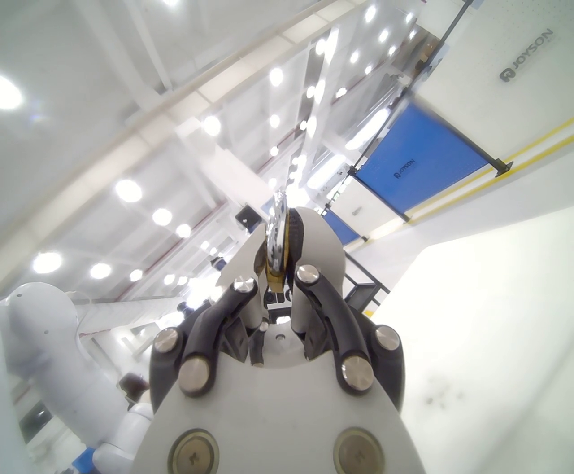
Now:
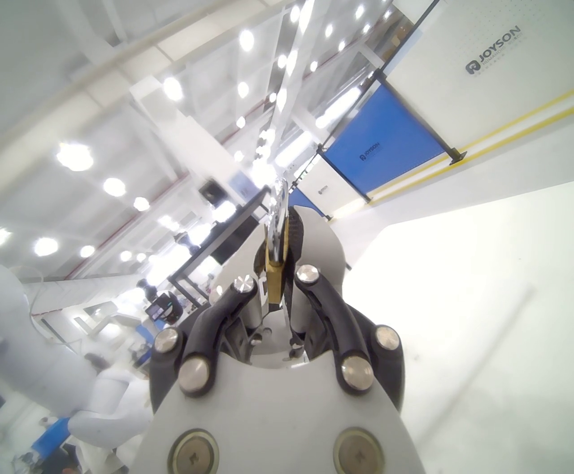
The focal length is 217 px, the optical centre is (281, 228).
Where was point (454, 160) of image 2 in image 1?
[499, 172]
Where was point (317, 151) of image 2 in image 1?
[349, 172]
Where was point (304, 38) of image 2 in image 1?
[331, 67]
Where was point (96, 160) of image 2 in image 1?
[146, 192]
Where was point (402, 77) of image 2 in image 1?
[433, 91]
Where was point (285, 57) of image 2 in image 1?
[313, 87]
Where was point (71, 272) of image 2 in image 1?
[121, 294]
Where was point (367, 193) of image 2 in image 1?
[406, 211]
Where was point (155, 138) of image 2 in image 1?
[197, 171]
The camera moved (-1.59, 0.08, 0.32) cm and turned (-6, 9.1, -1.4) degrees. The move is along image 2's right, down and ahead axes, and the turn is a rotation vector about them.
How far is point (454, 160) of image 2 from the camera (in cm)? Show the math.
Match in image 1: (499, 172)
Lens distortion: too large to triangulate
Depth by eye ≈ 201.5 cm
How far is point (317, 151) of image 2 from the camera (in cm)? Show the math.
Match in image 1: (349, 172)
Lens distortion: small
Corrected for the turn = (349, 172) rotated by (6, -9.1, 1.4) degrees = (316, 151)
Parallax in x = 316 - 317 = -1 px, too small to triangulate
Depth by eye ≈ 313.5 cm
